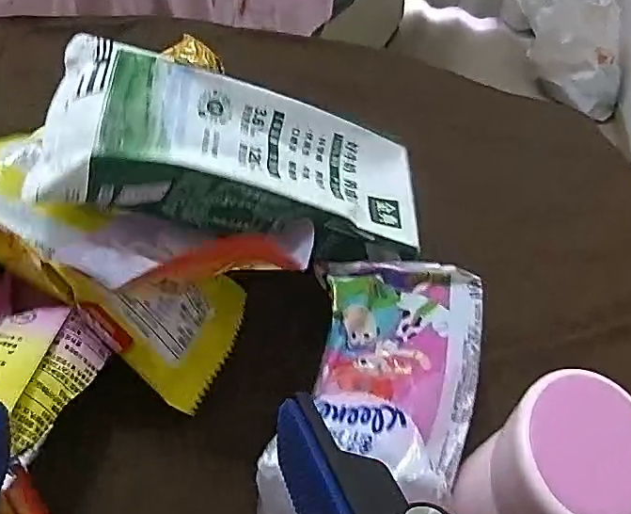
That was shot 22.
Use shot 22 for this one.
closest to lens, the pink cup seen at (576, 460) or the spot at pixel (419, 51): pink cup seen at (576, 460)
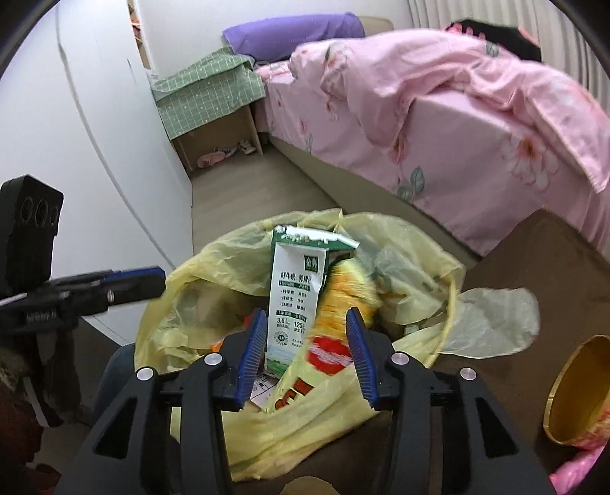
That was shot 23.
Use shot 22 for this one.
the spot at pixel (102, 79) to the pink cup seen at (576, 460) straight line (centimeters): 19
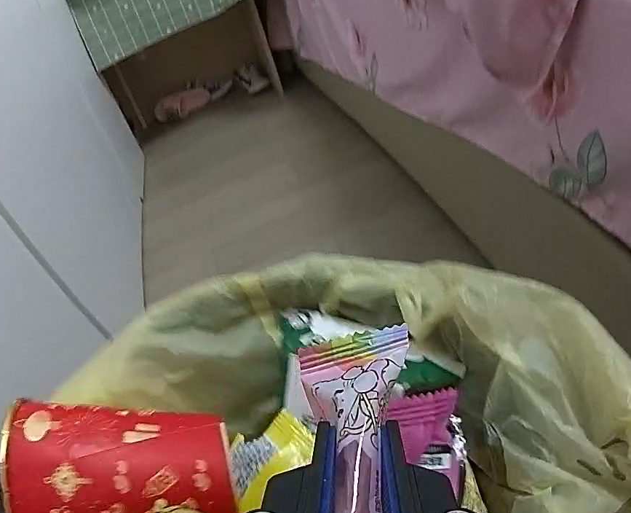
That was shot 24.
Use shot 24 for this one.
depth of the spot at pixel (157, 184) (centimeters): 141
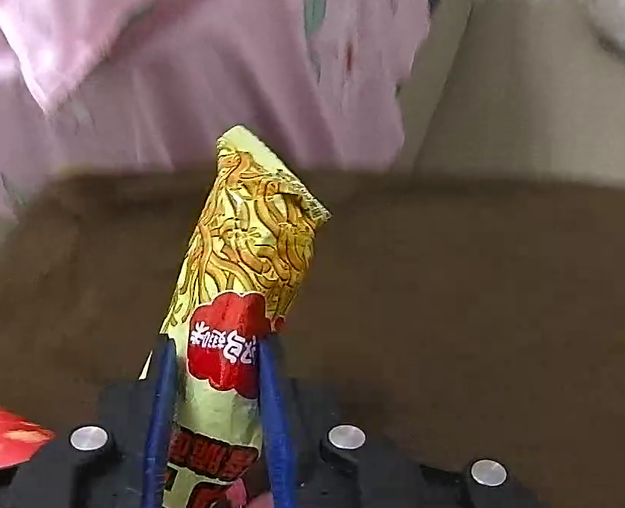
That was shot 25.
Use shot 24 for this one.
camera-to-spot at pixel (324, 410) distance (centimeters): 12
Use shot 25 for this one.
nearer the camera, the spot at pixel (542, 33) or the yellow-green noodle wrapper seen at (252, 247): yellow-green noodle wrapper seen at (252, 247)
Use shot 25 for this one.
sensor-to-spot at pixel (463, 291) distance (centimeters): 21
